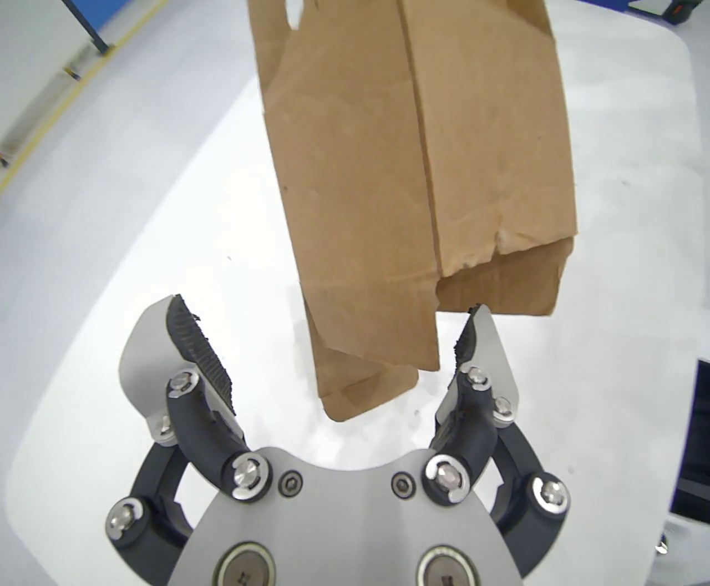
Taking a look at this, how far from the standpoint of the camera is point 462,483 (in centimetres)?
5.6

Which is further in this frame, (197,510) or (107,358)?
(107,358)

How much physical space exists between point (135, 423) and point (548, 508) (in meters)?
0.333

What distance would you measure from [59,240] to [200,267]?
170.6 centimetres

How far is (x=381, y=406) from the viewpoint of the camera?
231 millimetres

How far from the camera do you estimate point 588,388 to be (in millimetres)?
211

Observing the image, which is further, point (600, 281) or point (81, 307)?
point (81, 307)

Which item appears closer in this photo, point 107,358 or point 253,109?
point 107,358

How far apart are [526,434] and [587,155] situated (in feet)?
0.986

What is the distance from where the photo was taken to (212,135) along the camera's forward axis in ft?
1.182

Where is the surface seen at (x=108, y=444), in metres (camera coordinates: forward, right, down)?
(0.251, -0.239, 0.145)

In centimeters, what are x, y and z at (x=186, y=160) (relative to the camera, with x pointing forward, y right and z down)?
(133.0, -82.1, -72.4)

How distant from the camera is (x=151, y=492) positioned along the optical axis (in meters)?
0.067

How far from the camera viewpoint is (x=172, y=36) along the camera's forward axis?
1.763m

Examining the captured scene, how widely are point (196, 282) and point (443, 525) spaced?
312mm

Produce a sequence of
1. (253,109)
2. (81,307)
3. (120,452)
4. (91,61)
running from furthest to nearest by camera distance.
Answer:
1. (91,61)
2. (81,307)
3. (253,109)
4. (120,452)

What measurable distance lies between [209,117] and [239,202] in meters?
1.538

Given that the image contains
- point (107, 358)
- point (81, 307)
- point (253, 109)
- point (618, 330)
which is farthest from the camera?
point (81, 307)

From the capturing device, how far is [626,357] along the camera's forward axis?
212 millimetres

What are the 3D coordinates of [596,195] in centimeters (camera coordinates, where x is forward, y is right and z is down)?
(25.8, 26.0, -10.9)

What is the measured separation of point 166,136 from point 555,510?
6.445 ft

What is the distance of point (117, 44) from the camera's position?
188.1cm

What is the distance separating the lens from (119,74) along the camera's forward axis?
5.631 ft
